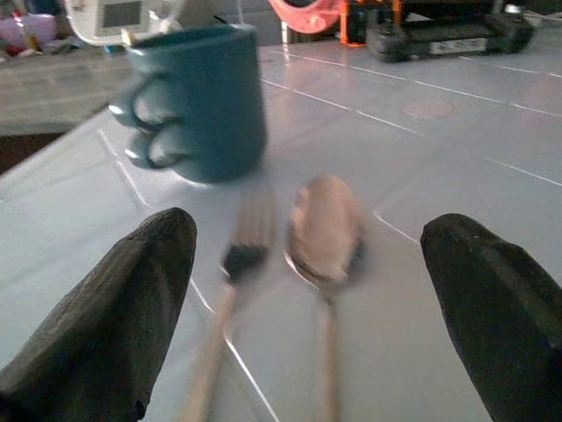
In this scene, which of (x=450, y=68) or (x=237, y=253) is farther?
(x=450, y=68)

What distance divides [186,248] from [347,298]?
81 millimetres

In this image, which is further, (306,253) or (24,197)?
(24,197)

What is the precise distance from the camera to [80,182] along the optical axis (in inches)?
10.55

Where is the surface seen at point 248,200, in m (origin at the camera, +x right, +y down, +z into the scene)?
(-0.020, -0.003, 0.218)

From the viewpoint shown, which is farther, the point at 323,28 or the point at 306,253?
the point at 323,28

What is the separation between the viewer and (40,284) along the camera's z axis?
0.18 metres

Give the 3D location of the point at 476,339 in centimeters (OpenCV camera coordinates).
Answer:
(4.2, 2.9, 7.6)

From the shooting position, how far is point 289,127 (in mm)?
316

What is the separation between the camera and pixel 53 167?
0.30m

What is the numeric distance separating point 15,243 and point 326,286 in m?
0.18

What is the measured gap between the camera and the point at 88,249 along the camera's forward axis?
195 mm

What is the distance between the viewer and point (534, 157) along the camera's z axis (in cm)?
23.0

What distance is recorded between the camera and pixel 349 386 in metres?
0.12

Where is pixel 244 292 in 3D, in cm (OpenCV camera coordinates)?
(-1.6, 3.8, 15.7)

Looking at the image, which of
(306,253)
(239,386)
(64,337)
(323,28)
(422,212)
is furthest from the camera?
(323,28)

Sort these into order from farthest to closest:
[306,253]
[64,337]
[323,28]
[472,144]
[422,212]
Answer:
[323,28], [472,144], [422,212], [306,253], [64,337]

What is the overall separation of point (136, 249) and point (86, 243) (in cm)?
15.0

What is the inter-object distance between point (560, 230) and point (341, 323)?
12.2 centimetres

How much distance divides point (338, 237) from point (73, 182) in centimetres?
21.6

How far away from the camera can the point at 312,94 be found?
0.39 meters

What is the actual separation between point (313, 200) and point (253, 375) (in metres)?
0.08

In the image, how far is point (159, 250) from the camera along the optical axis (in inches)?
3.02
